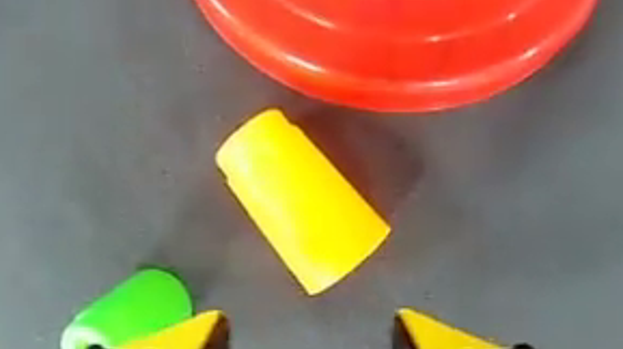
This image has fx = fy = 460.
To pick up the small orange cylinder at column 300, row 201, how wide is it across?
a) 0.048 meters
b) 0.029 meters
b) 0.029 meters

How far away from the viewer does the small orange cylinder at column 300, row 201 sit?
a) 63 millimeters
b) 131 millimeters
b) 131 millimeters

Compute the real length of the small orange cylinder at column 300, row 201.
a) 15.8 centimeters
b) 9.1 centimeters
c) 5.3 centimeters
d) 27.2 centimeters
c) 5.3 centimeters

